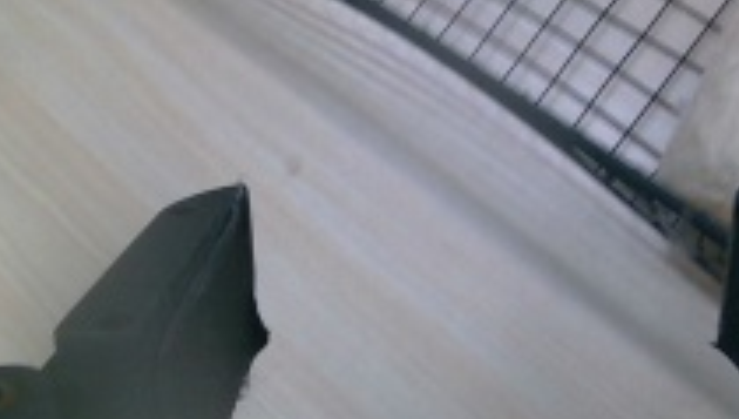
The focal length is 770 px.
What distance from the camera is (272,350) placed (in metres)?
0.236

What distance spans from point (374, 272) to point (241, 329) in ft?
0.429

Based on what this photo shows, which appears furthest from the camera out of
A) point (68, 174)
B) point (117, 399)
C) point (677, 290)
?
point (68, 174)

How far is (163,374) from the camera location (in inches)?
2.84

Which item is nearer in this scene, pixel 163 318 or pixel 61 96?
pixel 163 318

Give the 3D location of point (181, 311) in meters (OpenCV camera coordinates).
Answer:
(-0.019, 0.010, 0.078)

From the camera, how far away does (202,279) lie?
0.277ft

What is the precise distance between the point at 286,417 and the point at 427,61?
116 millimetres

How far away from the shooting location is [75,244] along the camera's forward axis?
0.912ft

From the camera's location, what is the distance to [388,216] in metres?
0.232

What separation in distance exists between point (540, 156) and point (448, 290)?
0.153 feet

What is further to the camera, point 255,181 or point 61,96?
point 61,96

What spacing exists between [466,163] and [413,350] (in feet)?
0.185

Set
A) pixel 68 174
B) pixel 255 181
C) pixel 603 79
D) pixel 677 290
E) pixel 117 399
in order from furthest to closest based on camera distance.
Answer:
pixel 68 174
pixel 255 181
pixel 603 79
pixel 677 290
pixel 117 399

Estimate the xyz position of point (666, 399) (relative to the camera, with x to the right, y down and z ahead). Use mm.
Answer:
(75, 48, 188)

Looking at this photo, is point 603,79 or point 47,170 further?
point 47,170

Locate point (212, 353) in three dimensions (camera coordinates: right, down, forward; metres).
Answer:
(-0.018, 0.016, 0.088)

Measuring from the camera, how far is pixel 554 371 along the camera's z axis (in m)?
0.201

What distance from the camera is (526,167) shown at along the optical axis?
21.8 centimetres

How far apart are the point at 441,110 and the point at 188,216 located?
0.483 feet

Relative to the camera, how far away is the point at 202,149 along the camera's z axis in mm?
266

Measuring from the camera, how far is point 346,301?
23.0cm
